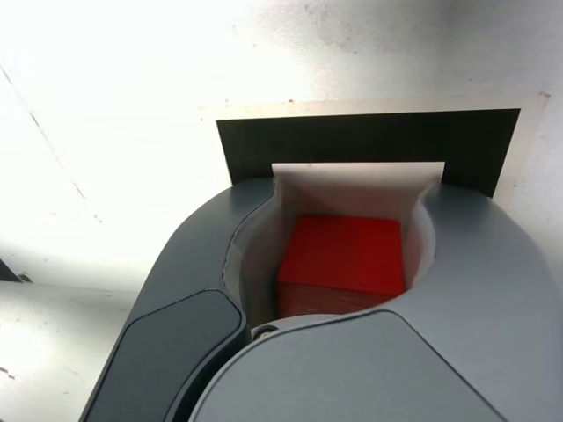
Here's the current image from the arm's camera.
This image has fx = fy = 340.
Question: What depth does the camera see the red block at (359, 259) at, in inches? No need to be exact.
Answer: Close to 5 inches.

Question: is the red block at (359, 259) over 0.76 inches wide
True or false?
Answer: true

